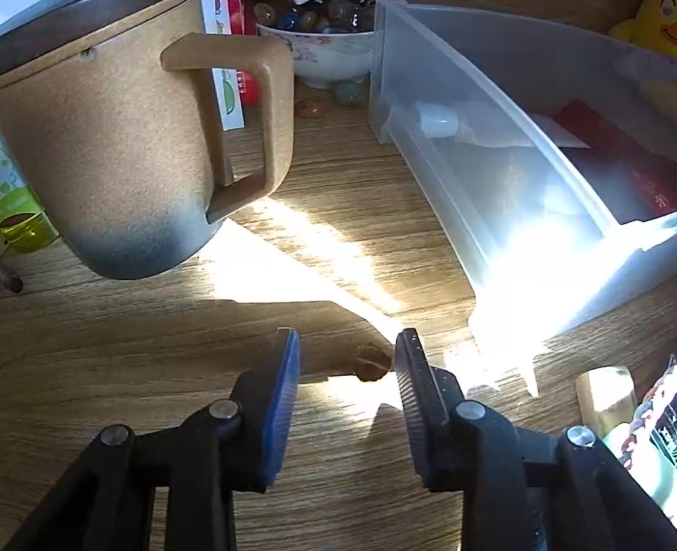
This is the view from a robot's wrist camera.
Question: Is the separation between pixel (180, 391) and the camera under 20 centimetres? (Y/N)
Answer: Y

